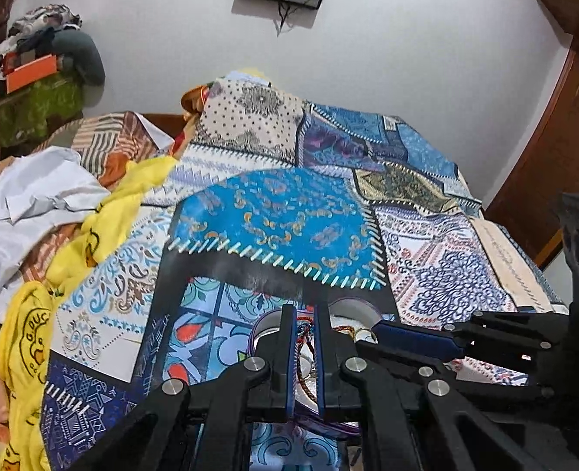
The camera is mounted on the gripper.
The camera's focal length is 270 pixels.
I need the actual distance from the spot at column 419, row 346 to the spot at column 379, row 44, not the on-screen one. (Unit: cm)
In the real scene, the spot at column 419, row 346 and the spot at column 379, row 44 are separated by 152.4 cm, point to point.
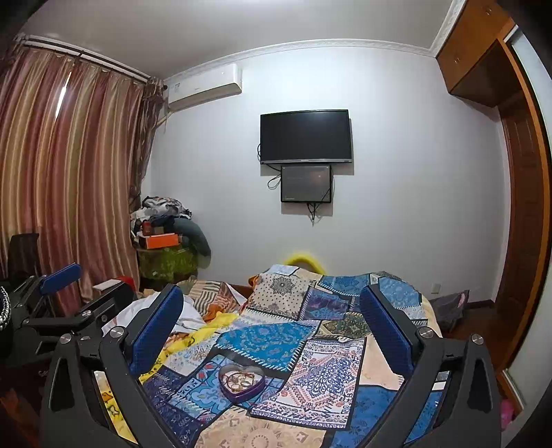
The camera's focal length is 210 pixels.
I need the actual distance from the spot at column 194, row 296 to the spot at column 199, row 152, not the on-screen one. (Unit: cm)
In the real scene, the spot at column 194, row 296 and the spot at column 199, row 152 are separated by 138.8 cm, point to point.
